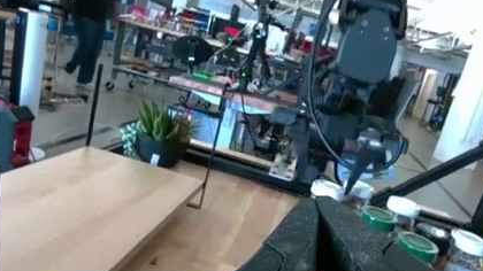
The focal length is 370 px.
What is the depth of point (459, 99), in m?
3.96
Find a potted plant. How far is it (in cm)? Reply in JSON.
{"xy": [165, 129], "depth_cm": 68.2}
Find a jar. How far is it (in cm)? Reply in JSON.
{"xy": [466, 255], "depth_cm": 43.5}
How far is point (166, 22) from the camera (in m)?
4.08
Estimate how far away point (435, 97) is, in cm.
426.5
